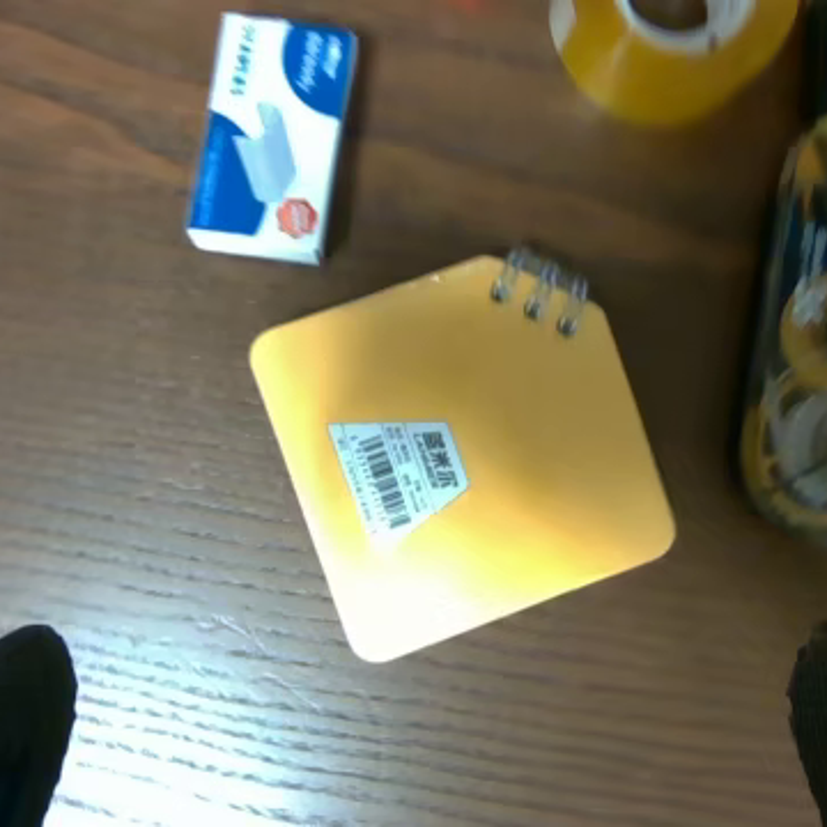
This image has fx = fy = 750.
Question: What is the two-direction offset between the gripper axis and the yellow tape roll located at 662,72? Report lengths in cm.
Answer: You'd move 5.5 centimetres to the right and 7.1 centimetres up.

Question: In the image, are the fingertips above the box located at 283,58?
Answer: No.

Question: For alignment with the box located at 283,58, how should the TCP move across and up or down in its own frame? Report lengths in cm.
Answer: The sideways and vertical offset from the gripper's axis to the box located at 283,58 is 3.2 centimetres to the left and 7.4 centimetres up.

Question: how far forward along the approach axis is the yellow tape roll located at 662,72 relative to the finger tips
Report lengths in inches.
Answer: Still 4.7 inches.

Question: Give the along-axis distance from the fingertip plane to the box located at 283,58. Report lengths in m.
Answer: That'd be 0.114 metres.

